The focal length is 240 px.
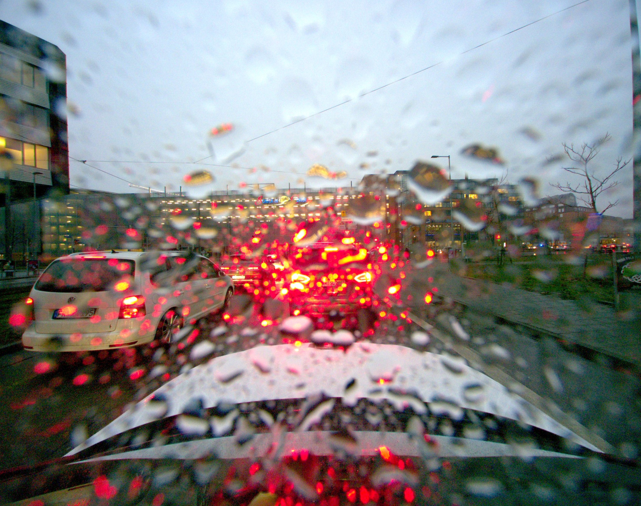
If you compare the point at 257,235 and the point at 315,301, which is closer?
the point at 315,301

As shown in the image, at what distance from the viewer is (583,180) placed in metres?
8.52

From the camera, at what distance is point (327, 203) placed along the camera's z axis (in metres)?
27.1

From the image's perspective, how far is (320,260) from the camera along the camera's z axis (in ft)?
16.0

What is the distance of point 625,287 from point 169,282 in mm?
9027

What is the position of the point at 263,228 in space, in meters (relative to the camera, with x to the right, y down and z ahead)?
(-6.70, -2.46, 26.14)

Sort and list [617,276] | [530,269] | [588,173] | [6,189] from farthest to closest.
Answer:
[6,189] → [530,269] → [588,173] → [617,276]

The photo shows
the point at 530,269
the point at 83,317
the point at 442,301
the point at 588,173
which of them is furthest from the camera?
the point at 530,269

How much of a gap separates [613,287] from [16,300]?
1752 centimetres

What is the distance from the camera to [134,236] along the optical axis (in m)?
3.63

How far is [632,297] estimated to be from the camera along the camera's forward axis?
504 cm

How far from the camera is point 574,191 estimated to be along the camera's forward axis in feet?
28.9

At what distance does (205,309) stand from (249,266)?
4.88m

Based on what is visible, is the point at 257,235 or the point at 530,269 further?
the point at 257,235

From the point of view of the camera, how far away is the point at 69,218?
7984 cm

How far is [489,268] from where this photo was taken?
14.2 m

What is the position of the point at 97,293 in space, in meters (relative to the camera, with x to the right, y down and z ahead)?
(-3.20, 0.59, 3.37)

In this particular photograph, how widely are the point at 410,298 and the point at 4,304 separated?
13.1m

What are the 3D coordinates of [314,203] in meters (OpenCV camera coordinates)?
(-1.13, -5.38, 27.02)

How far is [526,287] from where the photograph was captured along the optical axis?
7897mm

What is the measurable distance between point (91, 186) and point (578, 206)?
1356 centimetres

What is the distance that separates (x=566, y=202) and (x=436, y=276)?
214 inches

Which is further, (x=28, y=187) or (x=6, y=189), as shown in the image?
(x=28, y=187)
